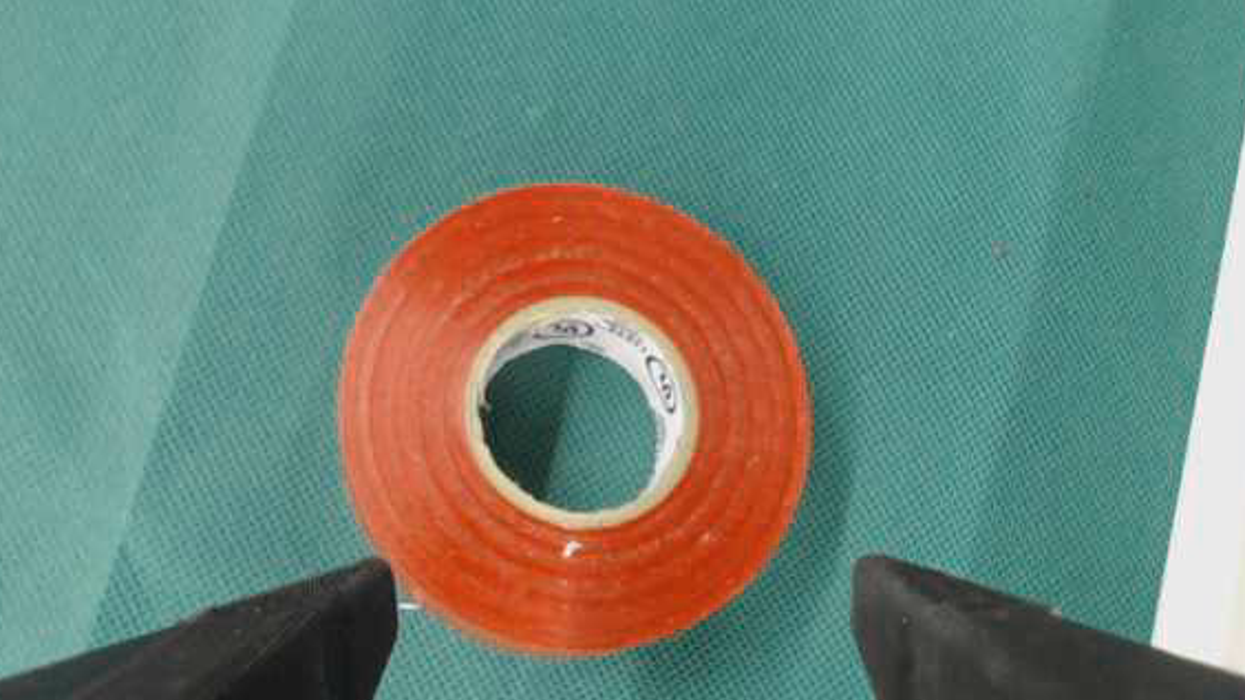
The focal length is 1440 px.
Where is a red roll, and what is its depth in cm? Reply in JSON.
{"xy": [590, 268], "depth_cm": 22.6}
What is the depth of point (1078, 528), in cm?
25.5
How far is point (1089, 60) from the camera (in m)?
0.270
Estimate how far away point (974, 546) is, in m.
0.251
